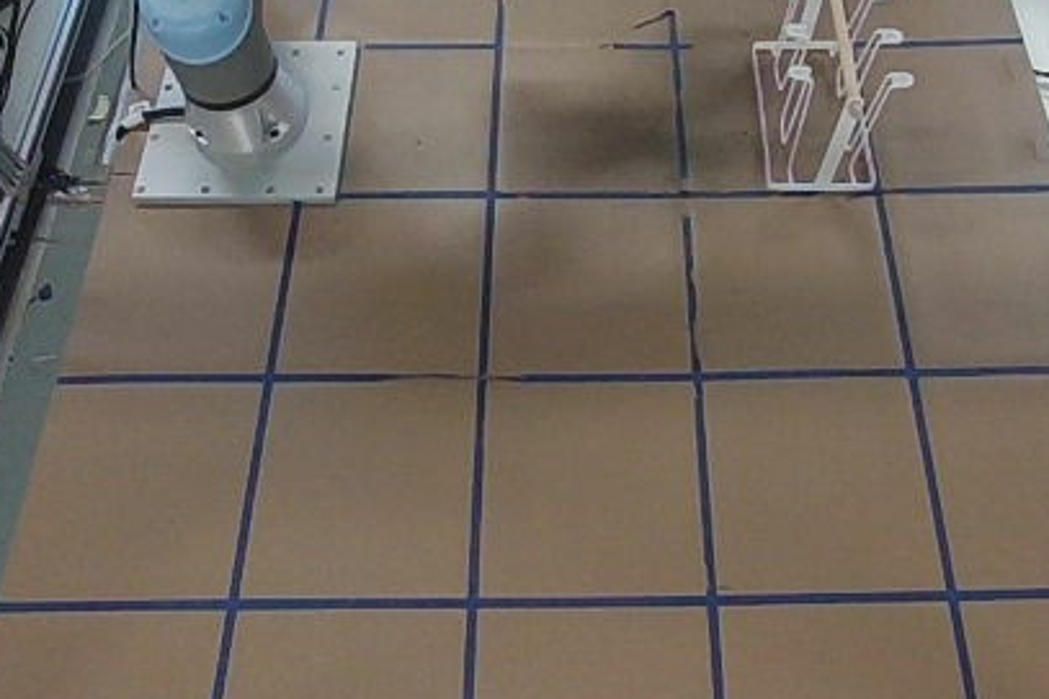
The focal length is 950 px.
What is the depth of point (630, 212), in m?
1.166
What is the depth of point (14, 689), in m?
0.909
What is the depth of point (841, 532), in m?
0.975
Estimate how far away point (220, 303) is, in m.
1.110
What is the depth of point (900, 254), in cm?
113.3
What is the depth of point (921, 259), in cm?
112.9
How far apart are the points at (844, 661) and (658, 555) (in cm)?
20.0
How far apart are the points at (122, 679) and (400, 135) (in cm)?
67.2
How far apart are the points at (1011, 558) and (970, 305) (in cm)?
28.2
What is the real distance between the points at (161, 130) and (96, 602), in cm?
57.2
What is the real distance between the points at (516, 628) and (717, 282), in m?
0.440
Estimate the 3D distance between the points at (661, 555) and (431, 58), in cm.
71.4
